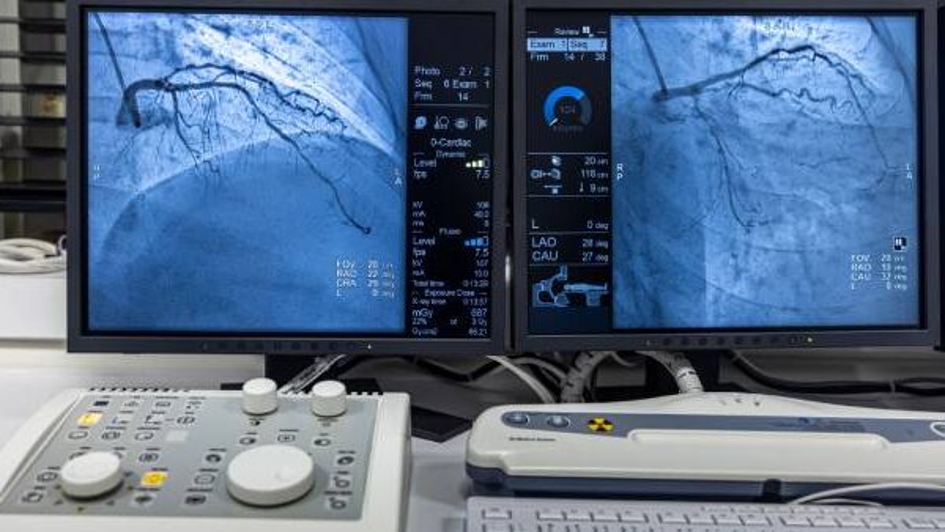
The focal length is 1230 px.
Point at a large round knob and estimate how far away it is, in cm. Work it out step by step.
Position in the image: (270, 476)
Edges: (227, 480), (314, 469)
Apparent size = sqrt((314 - 227)^2 + (480 - 469)^2) = 88 px
Actual size ≈ 6.3 cm
Distance = focal length * actual size / apparent size = 1230 * 6.3 / 88 = 88.1 cm
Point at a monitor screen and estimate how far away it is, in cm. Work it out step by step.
Position in the image: (287, 172)
Edges: (85, 169), (492, 178)
Apparent size = sqrt((492 - 85)^2 + (178 - 169)^2) = 407 px
Actual size ≈ 36.1 cm
Distance = focal length * actual size / apparent size = 1230 * 36.1 / 407 = 109.1 cm
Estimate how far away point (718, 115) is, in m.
1.11
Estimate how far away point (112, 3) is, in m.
1.08
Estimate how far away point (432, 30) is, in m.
1.10
